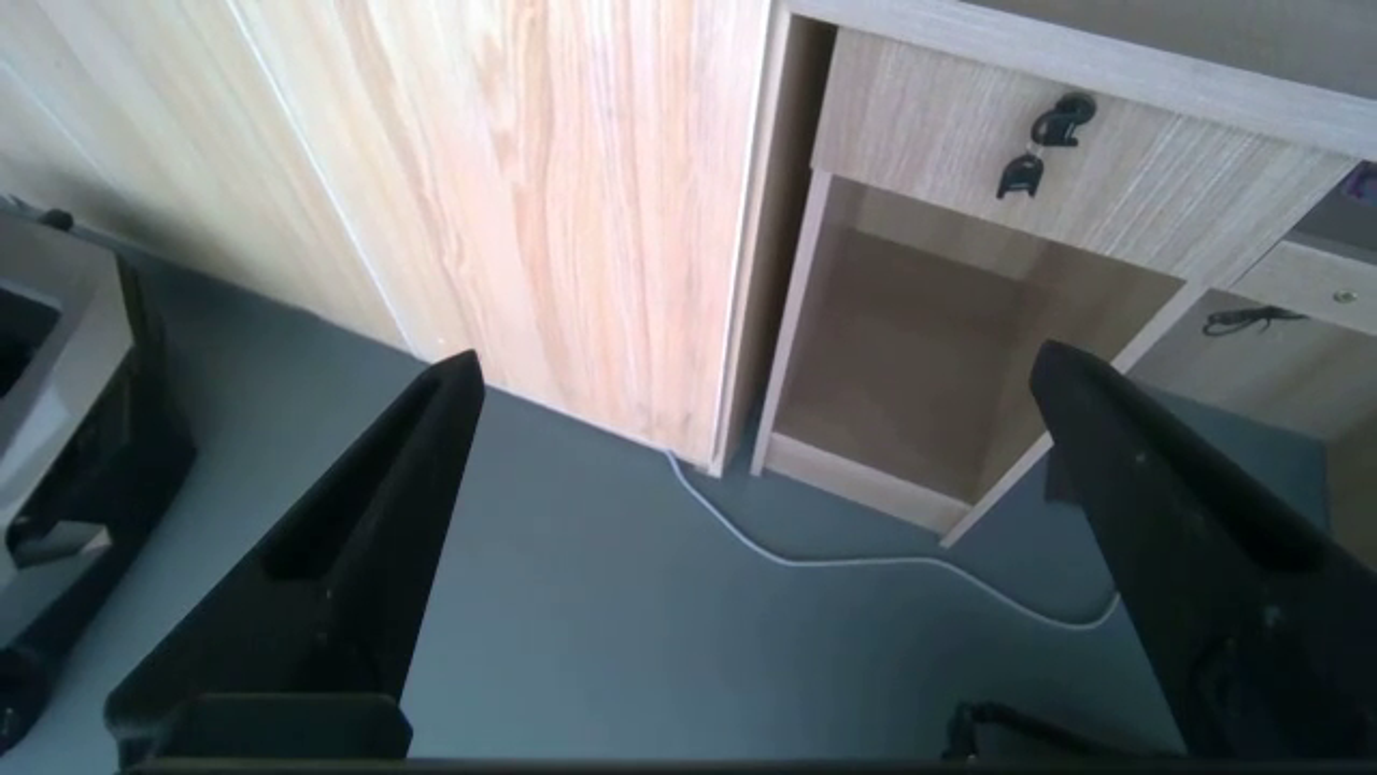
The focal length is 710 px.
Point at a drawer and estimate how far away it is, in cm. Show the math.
Pixel: (1177, 192)
Edge pixels: (826, 103), (1290, 223)
Apparent span = √((1290 − 826)² + (223 − 103)²) = 479 px
Real span ≈ 30.2 cm
Distance = focal length × real span ÷ apparent span = 710 × 30.2 ÷ 479 = 44.8 cm
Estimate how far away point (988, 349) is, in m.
1.013
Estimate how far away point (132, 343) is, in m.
0.865
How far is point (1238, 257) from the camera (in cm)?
46.9
